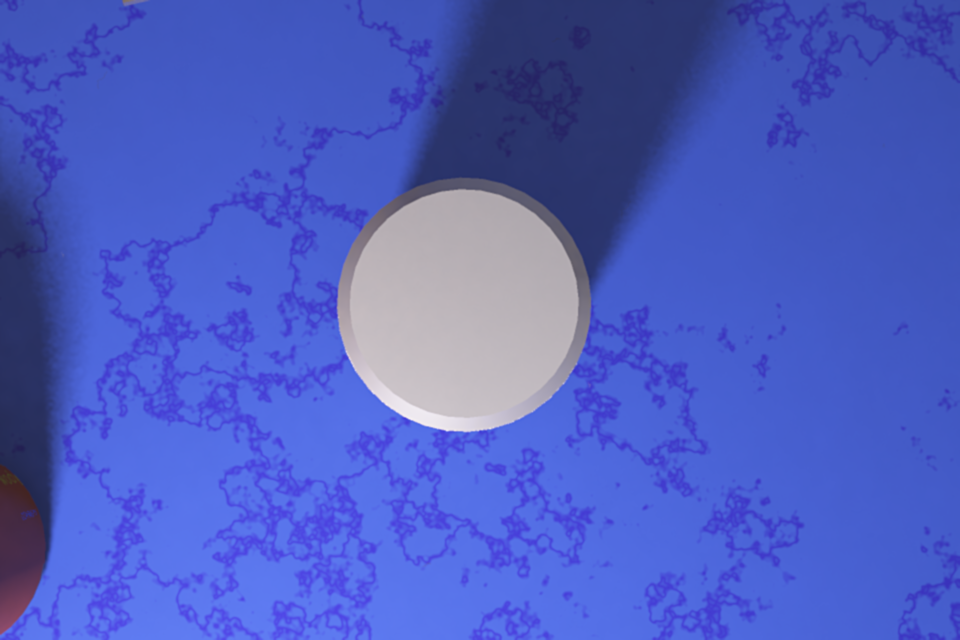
depth from camera for the can at 464,304
Give it in inches. Tell me briefly.
Roughly 14.8 inches from the viewpoint.

Give the depth of point 417,360 relative to the camera. Give it in inches. Answer in a sentence.
It's roughly 14.8 inches from the lens.

Point 2,531 or point 508,287: which one is nearer the camera? Tell me briefly.
Going with point 508,287.

Estimate the camera's range to point 454,170. Give it in inches. Tell me briefly.
19.2 inches.

What's the camera depth reading for point 150,308 in inches? Answer in a sentence.
It's 19.1 inches away.

Give me the depth of point 791,542. Give it in inches. Answer in a sentence.
Point 791,542 sits about 19.1 inches away.

What is the distance between the camera and point 493,38 in inches? Answer in a sentence.
Point 493,38 sits about 19.3 inches away.

